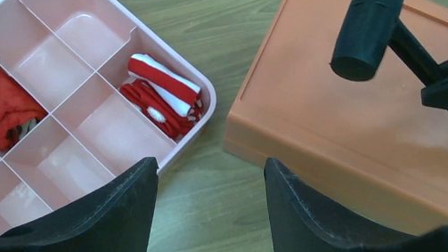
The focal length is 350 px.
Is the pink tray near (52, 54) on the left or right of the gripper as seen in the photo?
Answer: left
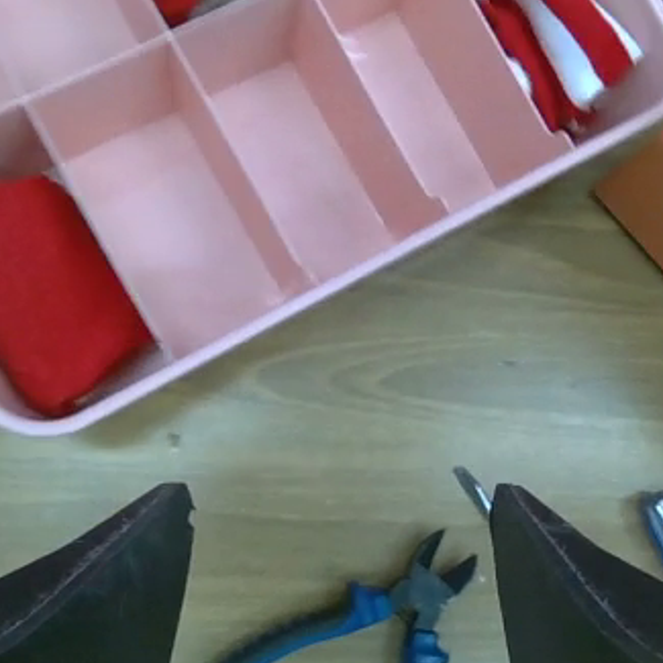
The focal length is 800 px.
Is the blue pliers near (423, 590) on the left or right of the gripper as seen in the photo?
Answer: right
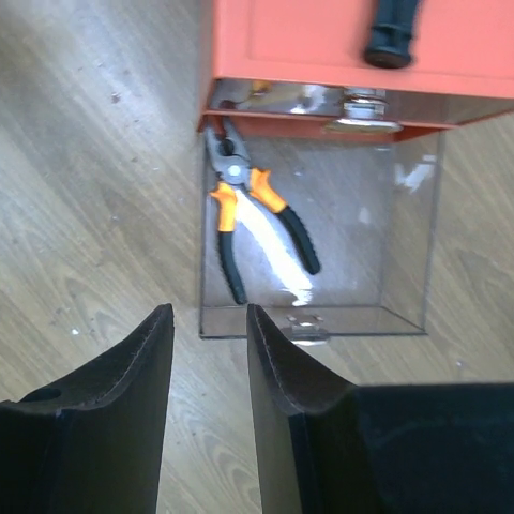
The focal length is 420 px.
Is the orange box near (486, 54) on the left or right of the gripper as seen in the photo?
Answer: right
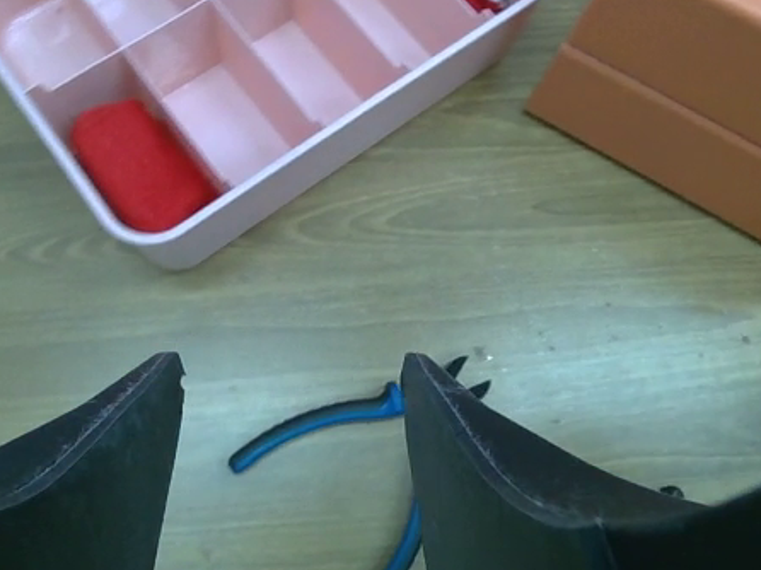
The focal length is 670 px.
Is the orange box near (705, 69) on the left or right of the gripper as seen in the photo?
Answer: right
